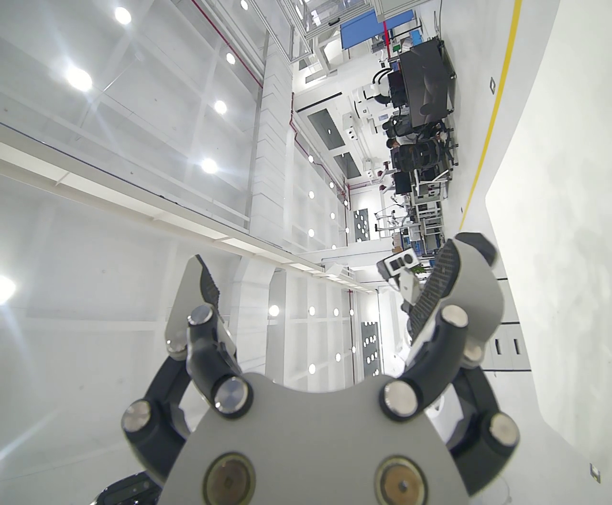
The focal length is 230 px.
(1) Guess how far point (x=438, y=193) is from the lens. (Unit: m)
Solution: 4.560 m
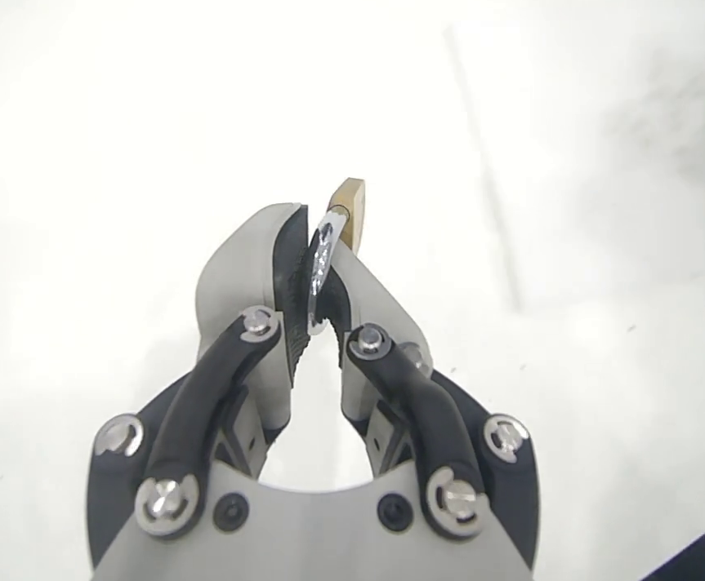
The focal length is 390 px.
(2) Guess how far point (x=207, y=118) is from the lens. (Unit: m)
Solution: 0.237 m
